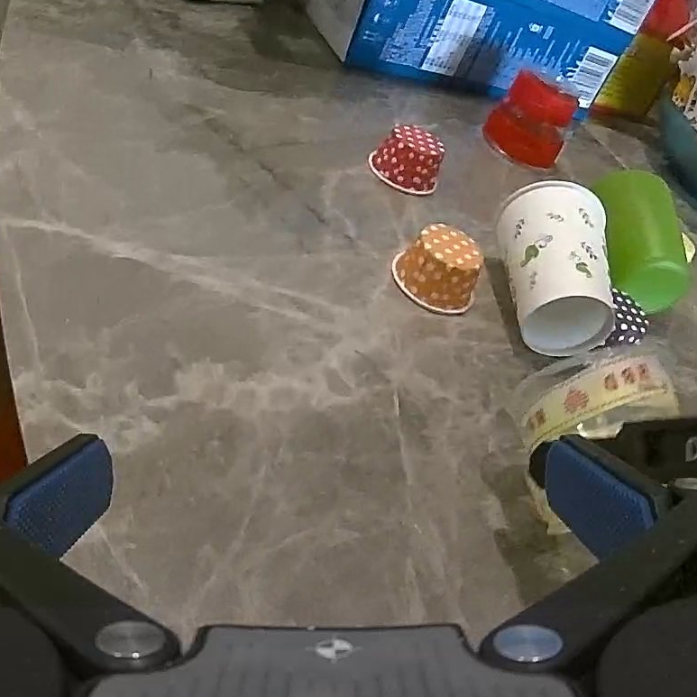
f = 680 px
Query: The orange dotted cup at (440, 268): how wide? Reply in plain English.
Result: 4.7 cm or so.
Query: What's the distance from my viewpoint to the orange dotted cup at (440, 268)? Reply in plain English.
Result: Its depth is about 34.7 cm.
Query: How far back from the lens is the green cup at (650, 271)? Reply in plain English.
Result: Looks like 39.8 cm.
